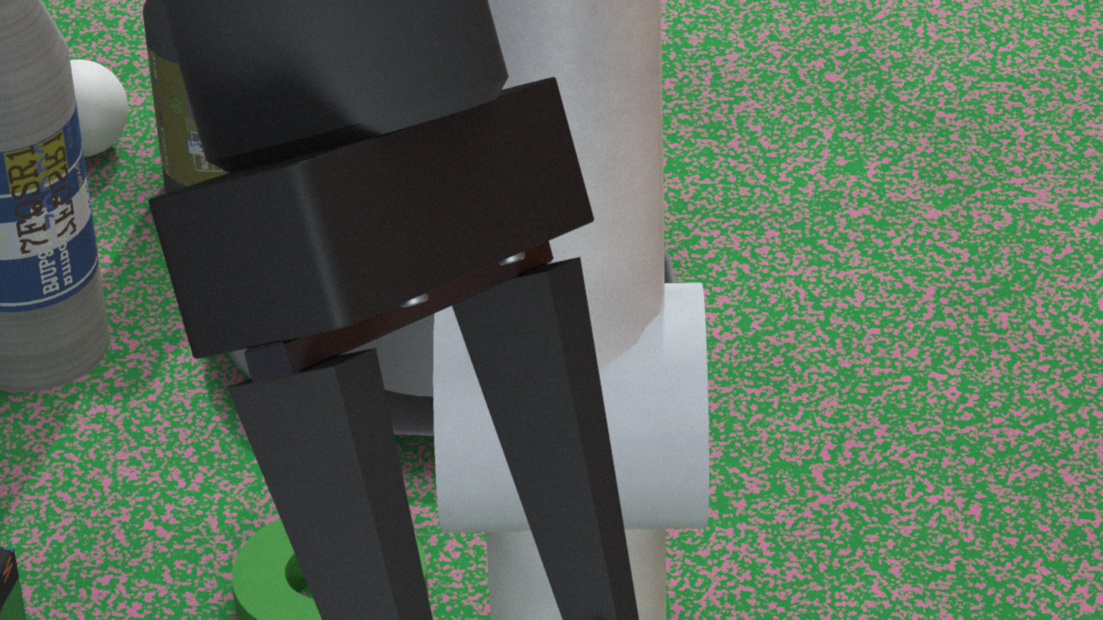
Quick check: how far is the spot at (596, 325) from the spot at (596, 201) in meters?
0.039
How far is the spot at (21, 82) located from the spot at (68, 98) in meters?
0.029
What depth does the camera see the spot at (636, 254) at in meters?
0.899
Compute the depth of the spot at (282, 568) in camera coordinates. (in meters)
1.108
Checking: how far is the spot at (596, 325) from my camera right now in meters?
0.901
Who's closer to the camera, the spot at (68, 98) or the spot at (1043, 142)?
spot at (68, 98)
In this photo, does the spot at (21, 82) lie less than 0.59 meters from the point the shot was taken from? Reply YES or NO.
NO
